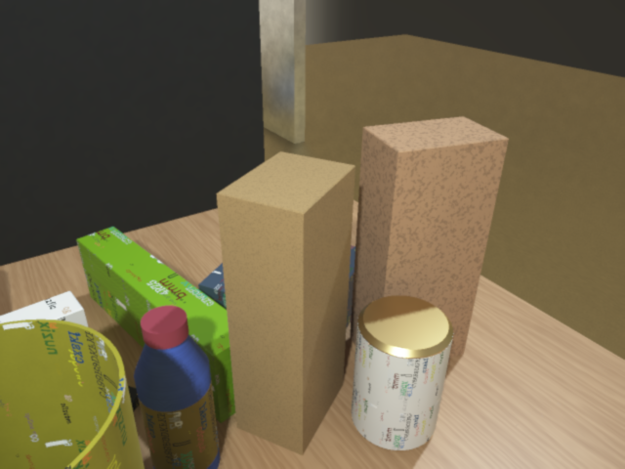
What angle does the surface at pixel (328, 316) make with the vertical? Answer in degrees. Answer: about 0°
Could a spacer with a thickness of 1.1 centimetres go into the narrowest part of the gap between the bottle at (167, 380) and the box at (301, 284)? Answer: yes
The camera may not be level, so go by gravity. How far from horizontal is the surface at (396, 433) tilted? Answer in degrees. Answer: about 90°
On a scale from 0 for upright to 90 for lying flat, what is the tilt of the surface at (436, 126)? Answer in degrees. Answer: about 90°
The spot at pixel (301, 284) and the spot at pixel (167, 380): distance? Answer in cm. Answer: about 11.0 centimetres
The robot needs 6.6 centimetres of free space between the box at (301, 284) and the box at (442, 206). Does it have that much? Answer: no
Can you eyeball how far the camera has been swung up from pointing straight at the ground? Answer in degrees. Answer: about 60°
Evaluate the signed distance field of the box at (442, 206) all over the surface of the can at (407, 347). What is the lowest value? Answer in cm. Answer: about 1.2 centimetres
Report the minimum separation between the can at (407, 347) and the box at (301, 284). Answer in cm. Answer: about 1.8 centimetres
